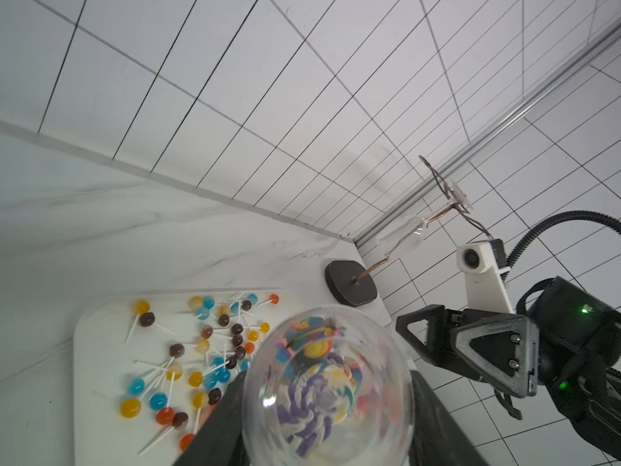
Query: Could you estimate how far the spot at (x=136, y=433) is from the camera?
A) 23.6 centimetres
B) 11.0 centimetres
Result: A
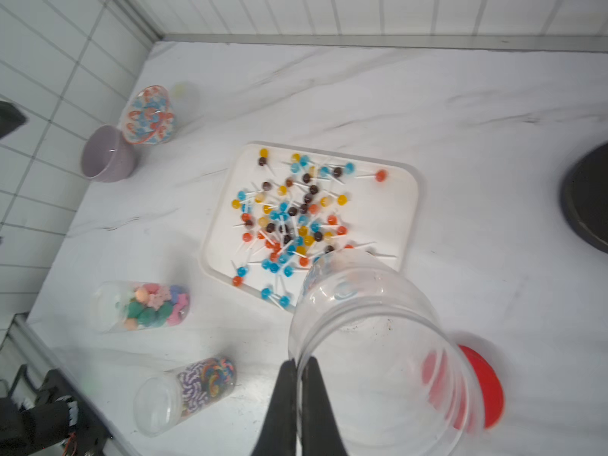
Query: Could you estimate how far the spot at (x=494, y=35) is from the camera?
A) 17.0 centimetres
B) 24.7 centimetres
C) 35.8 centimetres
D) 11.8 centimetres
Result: C
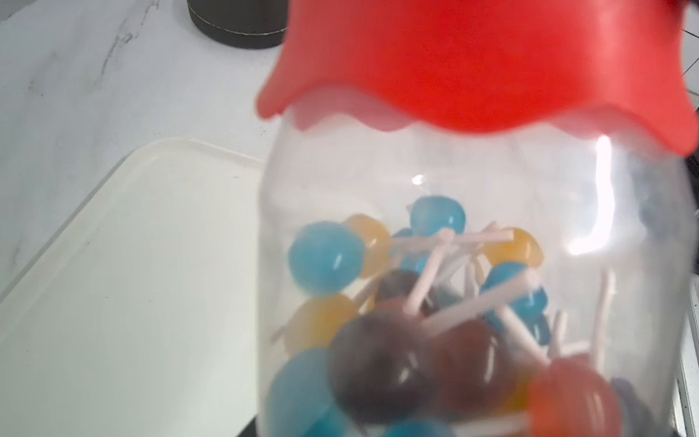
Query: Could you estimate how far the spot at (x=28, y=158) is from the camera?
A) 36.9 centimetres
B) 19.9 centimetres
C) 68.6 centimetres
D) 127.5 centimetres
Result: A
